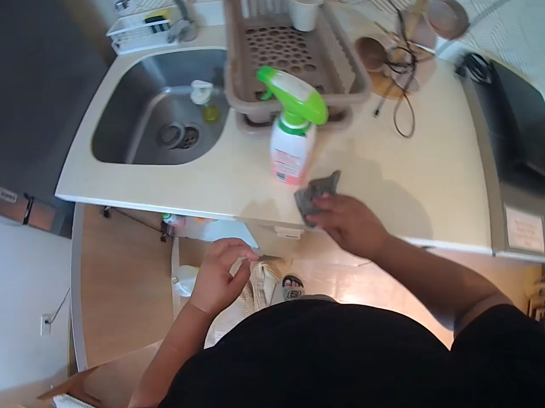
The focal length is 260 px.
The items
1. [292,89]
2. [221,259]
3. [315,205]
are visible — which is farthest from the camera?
[315,205]

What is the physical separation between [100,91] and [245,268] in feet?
2.190

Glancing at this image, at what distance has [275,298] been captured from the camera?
122.9 centimetres

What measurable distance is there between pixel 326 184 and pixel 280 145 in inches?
5.99

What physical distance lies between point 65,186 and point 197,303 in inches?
19.35

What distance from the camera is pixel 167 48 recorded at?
2.067 feet

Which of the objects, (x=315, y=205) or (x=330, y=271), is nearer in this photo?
(x=315, y=205)

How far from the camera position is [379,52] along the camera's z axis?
0.523 metres

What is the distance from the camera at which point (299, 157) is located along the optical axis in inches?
14.92

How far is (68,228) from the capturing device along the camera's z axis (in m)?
0.598

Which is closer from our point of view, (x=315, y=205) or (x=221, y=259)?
(x=221, y=259)

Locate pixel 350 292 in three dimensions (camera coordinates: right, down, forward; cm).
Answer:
(40.3, 45.2, 125.2)

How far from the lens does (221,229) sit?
1.228 metres

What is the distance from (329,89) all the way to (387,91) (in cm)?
15.8

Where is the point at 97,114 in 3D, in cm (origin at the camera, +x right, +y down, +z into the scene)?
(-48.2, -26.1, 57.6)

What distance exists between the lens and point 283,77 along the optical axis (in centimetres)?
28.4

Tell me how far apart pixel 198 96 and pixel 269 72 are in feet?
1.525

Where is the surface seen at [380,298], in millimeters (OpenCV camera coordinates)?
(587, 497, 1255)

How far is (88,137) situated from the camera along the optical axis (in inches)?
21.99

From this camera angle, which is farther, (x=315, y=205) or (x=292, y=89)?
(x=315, y=205)

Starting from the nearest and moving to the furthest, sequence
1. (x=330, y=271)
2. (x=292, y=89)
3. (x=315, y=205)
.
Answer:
(x=292, y=89) < (x=315, y=205) < (x=330, y=271)

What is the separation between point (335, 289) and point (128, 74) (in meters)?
1.277

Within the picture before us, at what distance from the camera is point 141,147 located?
759mm
